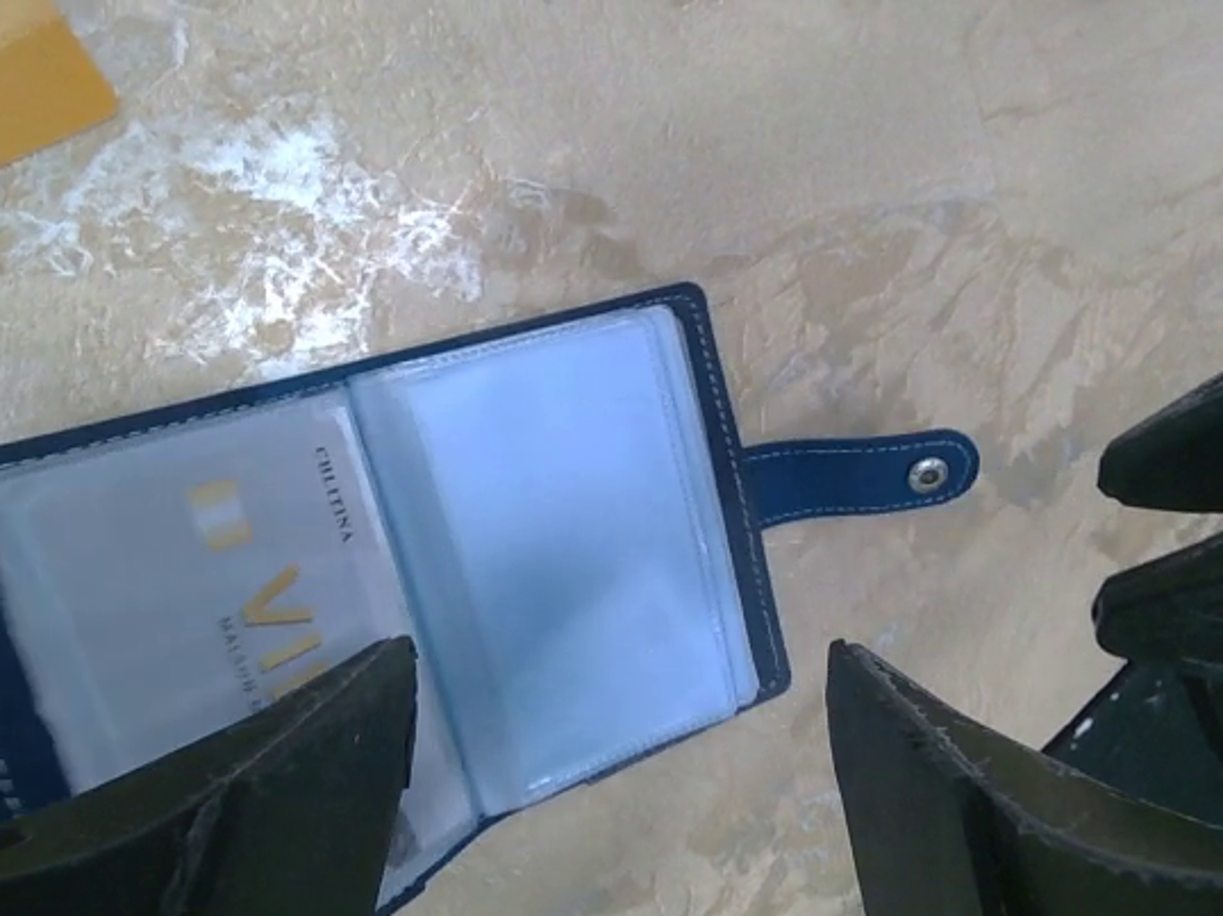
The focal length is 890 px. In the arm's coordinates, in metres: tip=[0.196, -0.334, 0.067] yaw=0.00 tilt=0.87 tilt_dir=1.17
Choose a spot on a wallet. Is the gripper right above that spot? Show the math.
Wallet: at (533, 496)
Where the gripper would land: (540, 618)
Gap right in the picture ≈ -0.002 m
Gap up in the picture ≈ 0.025 m
Picture right, in the arm's axes = (cos(yaw), sin(yaw)) = (cos(0.00), sin(0.00)) = (1.000, 0.000)
Picture up, in the arm's axes = (-sin(yaw), cos(yaw)) = (0.000, 1.000)
Move = gap right × picture right + gap up × picture up = -0.002 × (1.000, 0.000) + 0.025 × (0.000, 1.000) = (-0.002, 0.025) m
Target = tip + move = (0.196, -0.334) + (-0.002, 0.025) = (0.194, -0.309) m
Distance to move = √((-0.002)² + 0.025²) = 0.025 m
Lined up (within 0.02 m)? 0.025 ≥ 0.02, so no
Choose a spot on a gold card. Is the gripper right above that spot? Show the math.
Gold card: at (12, 85)
Where the gripper would land: (540, 618)
Gap right in the picture ≈ -0.090 m
Gap up in the picture ≈ 0.095 m
Picture right, in the arm's axes = (cos(yaw), sin(yaw)) = (cos(0.00), sin(0.00)) = (1.000, 0.000)
Picture up, in the arm's axes = (-sin(yaw), cos(yaw)) = (0.000, 1.000)
Move = gap right × picture right + gap up × picture up = -0.090 × (1.000, 0.000) + 0.095 × (0.000, 1.000) = (-0.090, 0.095) m
Target = tip + move = (0.196, -0.334) + (-0.090, 0.095) = (0.106, -0.239) m
Distance to move = √((-0.090)² + 0.095²) = 0.131 m
Lined up (within 0.02 m)? 0.131 ≥ 0.02, so no
